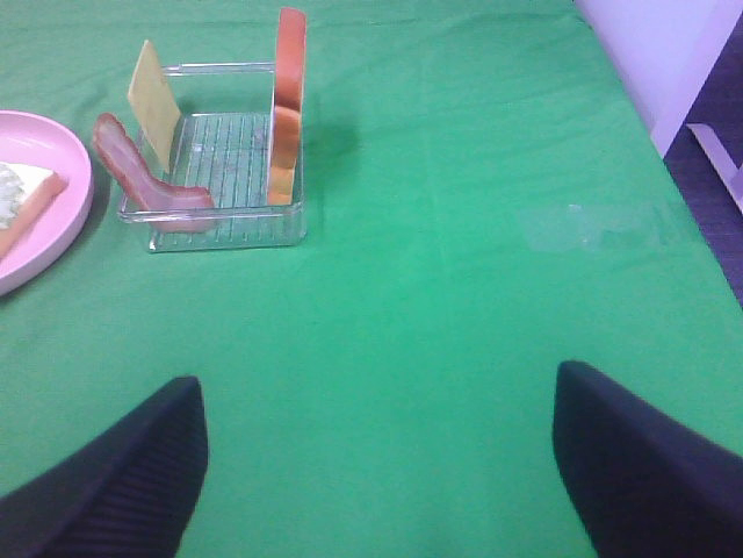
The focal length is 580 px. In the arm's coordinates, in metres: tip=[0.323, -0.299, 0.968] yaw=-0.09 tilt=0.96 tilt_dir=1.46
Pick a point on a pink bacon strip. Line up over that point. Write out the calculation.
Pink bacon strip: pixel (153, 194)
Spot straight below the gripper: below the image
Gap right in the image ≈ -0.153 m
Gap up in the image ≈ 0.253 m
Image right, in the arm's axes = (cos(yaw), sin(yaw)) = (cos(-0.09), sin(-0.09)) = (0.996, -0.090)
Image up, in the arm's axes = (-sin(yaw), cos(yaw)) = (0.090, 0.996)
Move = gap right × image right + gap up × image up = -0.153 × (0.996, -0.090) + 0.253 × (0.090, 0.996) = (-0.130, 0.266) m
Target = tip + move = (0.323, -0.299) + (-0.130, 0.266) = (0.193, -0.033) m
Length of the move = √((-0.130)² + 0.266²) = 0.296 m
Already lined up (within 0.02 m)? 0.296 ≥ 0.02, so no
